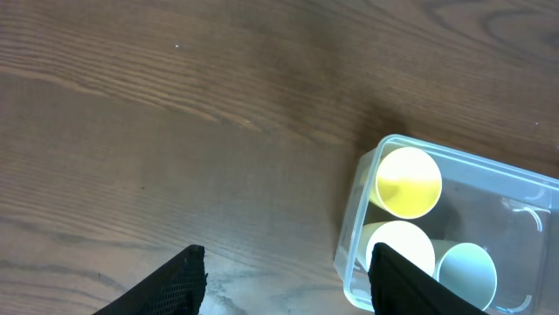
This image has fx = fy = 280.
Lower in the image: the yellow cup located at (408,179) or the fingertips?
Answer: the fingertips
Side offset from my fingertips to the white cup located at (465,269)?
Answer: right by 216 mm
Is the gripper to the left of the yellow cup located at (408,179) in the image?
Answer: yes
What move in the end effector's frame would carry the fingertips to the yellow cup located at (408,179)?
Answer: right by 147 mm / down by 95 mm / forward by 214 mm
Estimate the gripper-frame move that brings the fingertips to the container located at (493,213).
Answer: right by 306 mm / down by 177 mm / forward by 258 mm
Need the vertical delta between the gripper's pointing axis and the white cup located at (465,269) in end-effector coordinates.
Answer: down by 191 mm
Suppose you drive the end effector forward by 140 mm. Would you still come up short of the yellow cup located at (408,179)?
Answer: yes
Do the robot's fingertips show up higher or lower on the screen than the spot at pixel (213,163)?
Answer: lower
